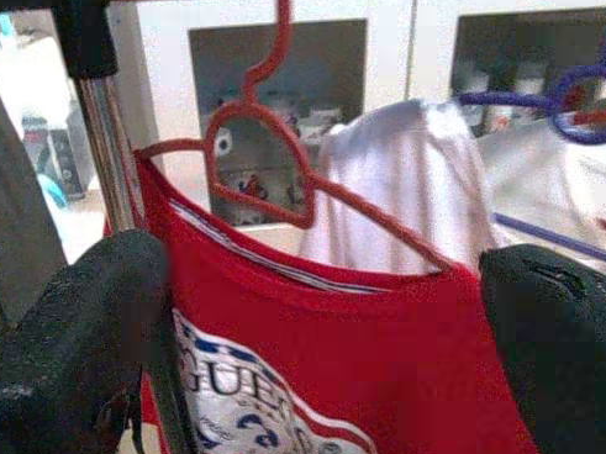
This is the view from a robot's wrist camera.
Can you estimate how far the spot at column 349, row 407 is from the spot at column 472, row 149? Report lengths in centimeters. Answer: 17.0 centimeters.
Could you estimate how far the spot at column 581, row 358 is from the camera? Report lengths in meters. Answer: 0.070 meters.
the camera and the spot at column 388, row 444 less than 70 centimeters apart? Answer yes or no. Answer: Yes.
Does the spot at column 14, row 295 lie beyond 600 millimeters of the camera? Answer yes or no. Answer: Yes.
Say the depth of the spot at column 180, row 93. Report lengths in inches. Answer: 26.6 inches.
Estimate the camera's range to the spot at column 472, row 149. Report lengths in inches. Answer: 12.0 inches.
